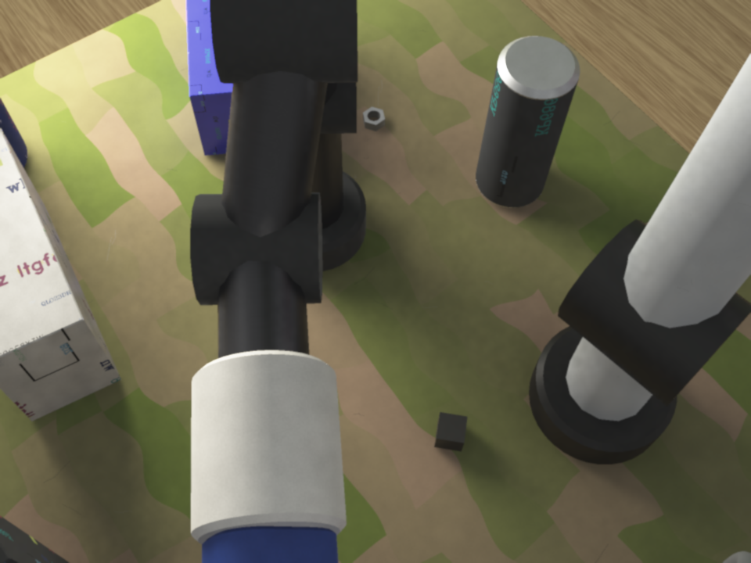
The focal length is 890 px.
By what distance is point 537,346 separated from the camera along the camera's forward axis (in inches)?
24.52

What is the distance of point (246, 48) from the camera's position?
38.6 cm

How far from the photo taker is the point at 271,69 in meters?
0.395

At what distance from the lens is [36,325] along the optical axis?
0.521 meters

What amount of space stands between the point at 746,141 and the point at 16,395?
17.33 inches

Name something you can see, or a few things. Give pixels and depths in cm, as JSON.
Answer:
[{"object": "block", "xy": [450, 432], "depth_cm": 57.4}]

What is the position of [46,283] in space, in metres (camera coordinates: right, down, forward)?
(-0.197, 0.001, 0.534)

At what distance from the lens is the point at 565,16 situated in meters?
1.825

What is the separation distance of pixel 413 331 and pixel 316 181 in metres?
0.131

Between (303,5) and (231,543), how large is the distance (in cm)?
23.0

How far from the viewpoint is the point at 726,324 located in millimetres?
443

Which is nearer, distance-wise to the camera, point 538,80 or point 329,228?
point 538,80

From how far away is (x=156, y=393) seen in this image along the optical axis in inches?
23.71

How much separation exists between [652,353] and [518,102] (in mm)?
197

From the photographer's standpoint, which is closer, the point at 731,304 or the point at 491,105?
the point at 731,304

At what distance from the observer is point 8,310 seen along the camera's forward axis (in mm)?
525

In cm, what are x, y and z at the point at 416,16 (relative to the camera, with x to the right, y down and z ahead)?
(3.5, -22.9, 76.9)
